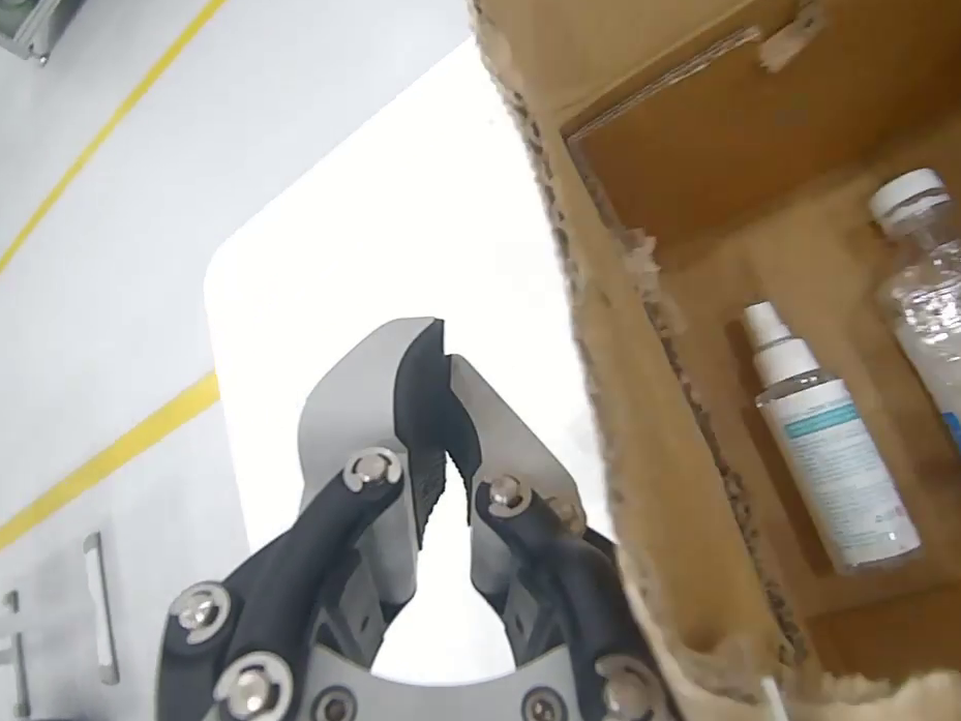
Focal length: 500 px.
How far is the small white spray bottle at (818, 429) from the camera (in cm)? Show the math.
Real size ≈ 14.0 cm
Edge pixels: (759, 304), (883, 566)
Size in pixels = √((883 − 759)² + (566 − 304)²) = 290 px
Distance from the camera = focal length × real size ÷ size in pixels = 500 × 14.0 ÷ 290 = 24.1 cm
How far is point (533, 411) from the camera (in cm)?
35.3
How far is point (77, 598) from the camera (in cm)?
166.3
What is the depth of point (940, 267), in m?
0.227
